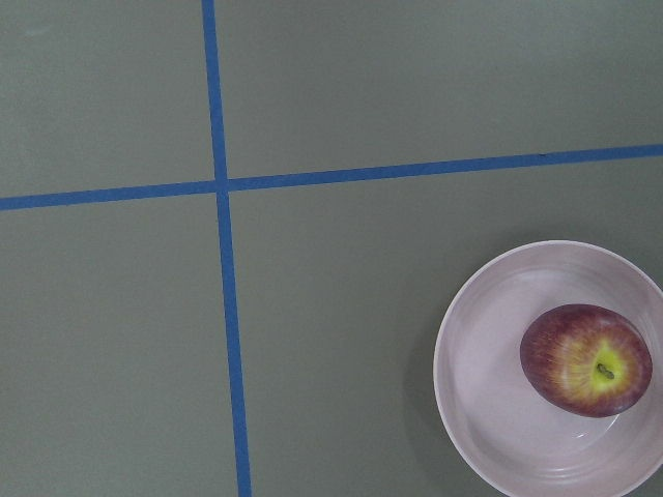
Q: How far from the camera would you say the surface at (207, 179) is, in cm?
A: The camera is 38.7 cm from the surface at (207, 179).
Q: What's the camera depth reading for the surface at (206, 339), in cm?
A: Maybe 37.7 cm.
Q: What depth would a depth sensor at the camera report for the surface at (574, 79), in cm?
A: Approximately 40.6 cm.
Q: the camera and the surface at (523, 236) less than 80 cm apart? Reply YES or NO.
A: YES
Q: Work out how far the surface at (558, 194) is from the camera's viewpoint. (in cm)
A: Roughly 39.7 cm from the viewpoint.
